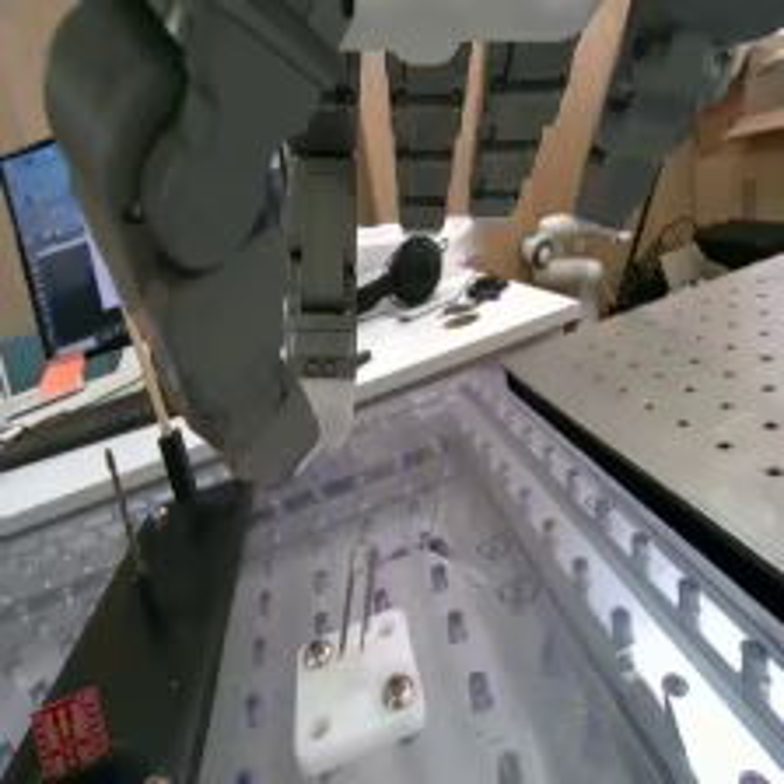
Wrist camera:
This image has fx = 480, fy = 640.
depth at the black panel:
8.2 in.
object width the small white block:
1.5 in.
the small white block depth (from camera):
5.8 in.
